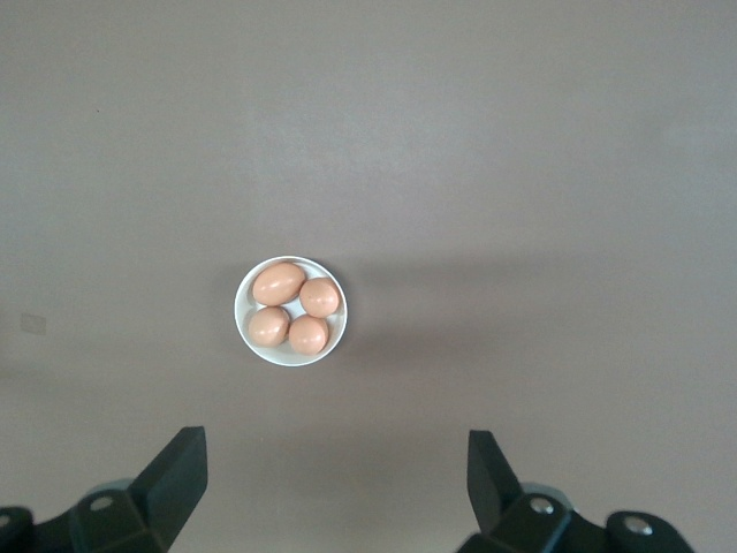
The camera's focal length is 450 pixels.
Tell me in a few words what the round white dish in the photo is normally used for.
Holding or serving food

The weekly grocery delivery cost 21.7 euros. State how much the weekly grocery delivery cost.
The weekly grocery delivery cost 21.7 euros.

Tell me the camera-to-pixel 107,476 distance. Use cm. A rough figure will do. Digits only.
55

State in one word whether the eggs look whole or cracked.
Whole

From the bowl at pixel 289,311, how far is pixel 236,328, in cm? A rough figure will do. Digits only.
7

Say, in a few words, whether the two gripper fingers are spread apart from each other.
Yes, they are apart

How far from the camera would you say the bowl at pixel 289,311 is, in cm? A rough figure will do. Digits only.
50

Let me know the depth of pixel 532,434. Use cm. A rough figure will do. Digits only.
54

